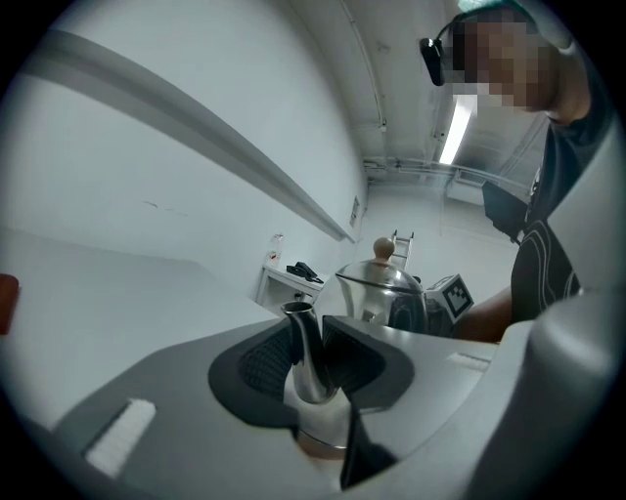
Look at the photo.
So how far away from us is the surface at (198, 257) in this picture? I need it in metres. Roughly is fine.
0.72 m.
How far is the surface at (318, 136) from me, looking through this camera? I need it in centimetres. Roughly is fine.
120 cm.
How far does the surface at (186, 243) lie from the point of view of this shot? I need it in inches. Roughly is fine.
26 in.
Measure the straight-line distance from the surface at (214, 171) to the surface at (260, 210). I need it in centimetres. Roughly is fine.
43 cm.
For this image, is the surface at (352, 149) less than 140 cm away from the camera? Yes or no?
No.
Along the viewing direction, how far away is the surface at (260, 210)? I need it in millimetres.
1052 mm.
